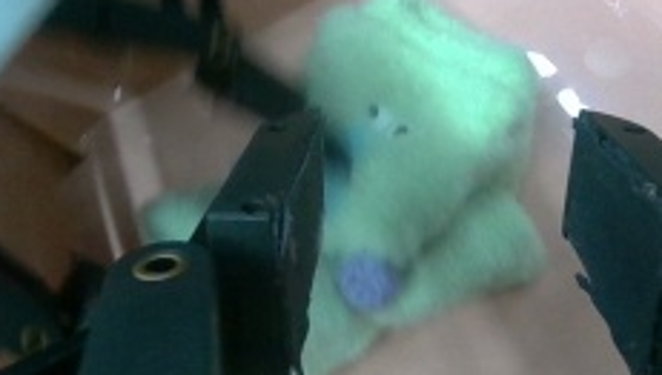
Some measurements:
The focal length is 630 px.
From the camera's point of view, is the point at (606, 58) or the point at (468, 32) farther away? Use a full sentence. In terms of distance to the camera, between the point at (468, 32) and the point at (606, 58) the larger belongs to the point at (606, 58).
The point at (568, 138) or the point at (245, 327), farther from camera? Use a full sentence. Seen from the camera, of the point at (568, 138) and the point at (245, 327) the further one is the point at (568, 138).
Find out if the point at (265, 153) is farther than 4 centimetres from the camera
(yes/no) Yes
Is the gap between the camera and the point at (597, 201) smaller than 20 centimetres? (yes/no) Yes
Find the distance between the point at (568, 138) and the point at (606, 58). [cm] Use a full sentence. A straight line from the point at (568, 138) to the point at (606, 58) would be 3.4 centimetres long.
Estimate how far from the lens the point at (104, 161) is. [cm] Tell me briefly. The point at (104, 161) sits 24.6 centimetres from the camera.
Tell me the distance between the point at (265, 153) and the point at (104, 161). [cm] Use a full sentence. A string stretched from the point at (265, 153) to the point at (104, 161) would measure 17.3 centimetres.
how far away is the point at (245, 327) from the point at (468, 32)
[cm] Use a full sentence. Measured point to point, the point at (468, 32) and the point at (245, 327) are 12.4 centimetres apart.
